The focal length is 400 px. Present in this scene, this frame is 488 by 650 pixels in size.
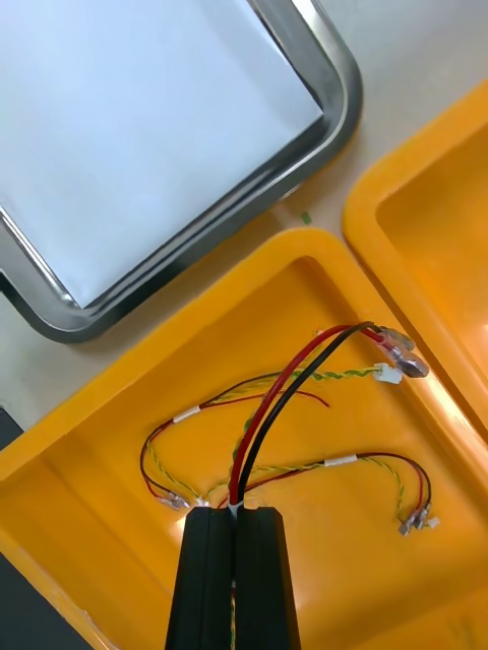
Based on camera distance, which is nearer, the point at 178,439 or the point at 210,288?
the point at 210,288

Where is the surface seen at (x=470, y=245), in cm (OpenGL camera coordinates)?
(15.0, 5.1, -25.5)

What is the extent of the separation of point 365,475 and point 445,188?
8.23 inches

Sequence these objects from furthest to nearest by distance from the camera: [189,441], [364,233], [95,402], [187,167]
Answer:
[189,441]
[187,167]
[95,402]
[364,233]

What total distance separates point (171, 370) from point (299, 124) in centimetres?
18.8

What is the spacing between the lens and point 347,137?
0.22 m

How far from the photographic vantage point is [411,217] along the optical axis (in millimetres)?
255

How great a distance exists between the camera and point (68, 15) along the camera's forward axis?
0.25 meters

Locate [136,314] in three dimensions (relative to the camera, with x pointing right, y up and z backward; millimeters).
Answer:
(-72, 7, -295)

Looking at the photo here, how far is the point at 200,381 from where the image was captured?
0.30 m

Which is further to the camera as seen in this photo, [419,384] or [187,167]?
[187,167]

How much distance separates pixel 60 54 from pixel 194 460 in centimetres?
29.8

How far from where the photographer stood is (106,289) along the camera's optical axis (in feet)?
0.95

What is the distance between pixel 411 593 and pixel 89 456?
0.28 meters

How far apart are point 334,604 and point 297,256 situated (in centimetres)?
30.6

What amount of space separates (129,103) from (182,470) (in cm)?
26.8

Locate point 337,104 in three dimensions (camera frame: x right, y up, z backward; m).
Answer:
(0.057, 0.125, -0.225)

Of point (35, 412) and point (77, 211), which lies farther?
point (35, 412)

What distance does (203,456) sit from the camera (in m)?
0.31

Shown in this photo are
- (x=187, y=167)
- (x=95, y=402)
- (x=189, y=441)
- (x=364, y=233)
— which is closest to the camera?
(x=364, y=233)

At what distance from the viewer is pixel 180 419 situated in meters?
0.30

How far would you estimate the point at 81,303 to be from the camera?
29.2cm

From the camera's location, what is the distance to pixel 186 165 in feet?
0.86
